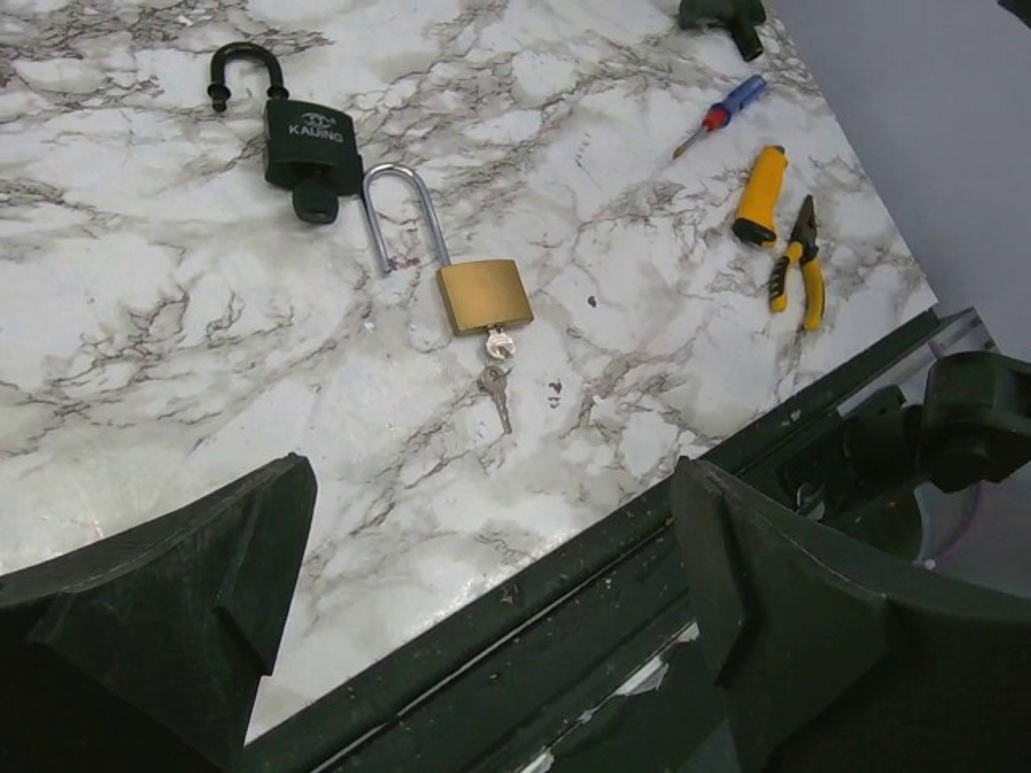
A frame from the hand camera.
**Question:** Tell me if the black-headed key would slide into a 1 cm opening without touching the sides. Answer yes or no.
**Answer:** No.

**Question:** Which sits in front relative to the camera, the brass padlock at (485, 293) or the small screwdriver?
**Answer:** brass padlock

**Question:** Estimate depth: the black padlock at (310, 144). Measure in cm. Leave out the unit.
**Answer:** 37.1

